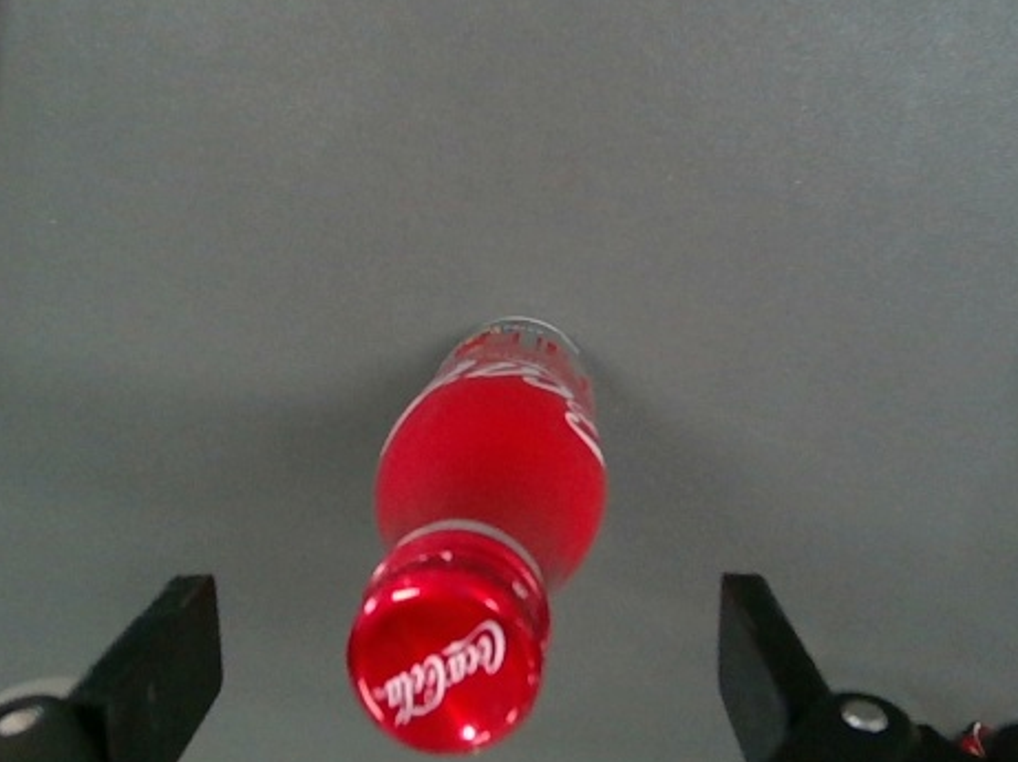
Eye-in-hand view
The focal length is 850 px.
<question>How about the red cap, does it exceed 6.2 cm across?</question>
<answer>No</answer>
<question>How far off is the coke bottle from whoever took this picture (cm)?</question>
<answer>In camera coordinates, the coke bottle has a depth of 16.0 cm.</answer>
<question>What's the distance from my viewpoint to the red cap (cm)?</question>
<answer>From the look of it, the red cap is 11.4 cm from the camera.</answer>
